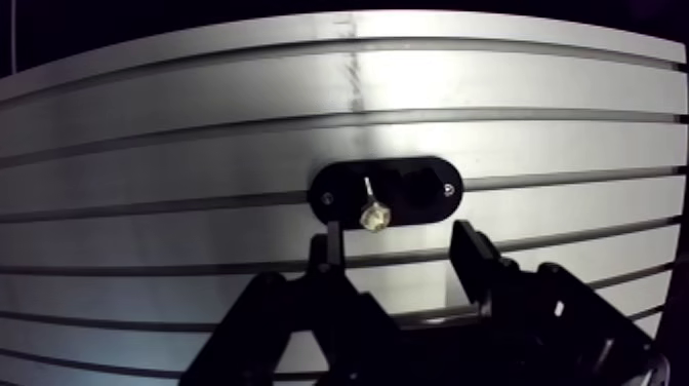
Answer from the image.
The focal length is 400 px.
Tell me the distance between the black oval holder at (410, 192) and the surface at (533, 248). Reply in plain English.
Roughly 12.0cm.
What's the as-the-crow-flies distance from the surface at (345, 59) to the surface at (215, 166)? Reply in plain English.
Best guess: 11.3cm.
Give the 3D distance separating the surface at (470, 136) and the surface at (458, 126). Reply in plain English.
~1.1cm
In this picture, how far from the camera is the surface at (563, 206)? Reply in plain English.
Looks like 27.2cm.
Given 10cm, is the black oval holder at (410, 192) nearer the camera than that? Write 1 for yes and 0 for no.
0
Tell me how far into the scene the surface at (345, 59) sits, measured from the camera. Reply in plain English.
Approximately 24.9cm.
